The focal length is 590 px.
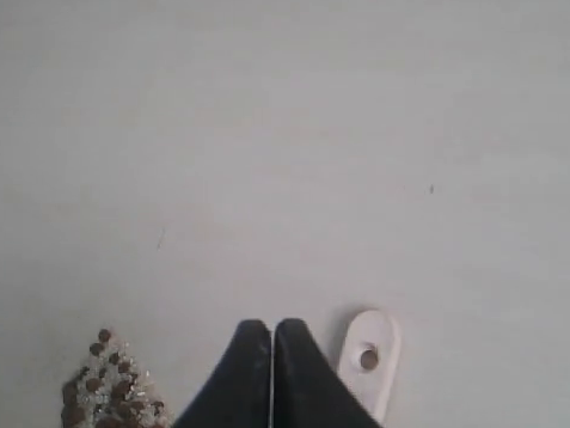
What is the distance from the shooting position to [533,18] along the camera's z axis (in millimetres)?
326

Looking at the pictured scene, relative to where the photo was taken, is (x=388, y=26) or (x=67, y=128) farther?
(x=67, y=128)

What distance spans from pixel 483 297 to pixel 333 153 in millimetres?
121

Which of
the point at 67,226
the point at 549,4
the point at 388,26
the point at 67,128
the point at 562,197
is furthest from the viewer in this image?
the point at 67,128

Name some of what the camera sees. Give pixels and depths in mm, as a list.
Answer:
- brush (369, 359): 290 mm

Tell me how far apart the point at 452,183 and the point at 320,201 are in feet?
0.24

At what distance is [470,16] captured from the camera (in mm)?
346

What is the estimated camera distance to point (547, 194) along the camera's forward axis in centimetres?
28.5

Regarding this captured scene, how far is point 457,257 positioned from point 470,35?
0.14 metres

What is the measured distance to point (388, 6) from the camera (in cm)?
37.8

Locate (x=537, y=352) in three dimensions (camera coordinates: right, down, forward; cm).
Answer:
(10.9, 5.9, 26.1)

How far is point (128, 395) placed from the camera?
34.2cm

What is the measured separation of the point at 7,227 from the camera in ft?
1.54

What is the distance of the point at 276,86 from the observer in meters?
0.40

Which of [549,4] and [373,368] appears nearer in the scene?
[373,368]

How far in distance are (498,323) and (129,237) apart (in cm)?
24.3

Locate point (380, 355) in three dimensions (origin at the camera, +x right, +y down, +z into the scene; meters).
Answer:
(0.046, 0.068, 0.285)

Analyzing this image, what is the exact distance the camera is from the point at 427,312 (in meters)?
0.29
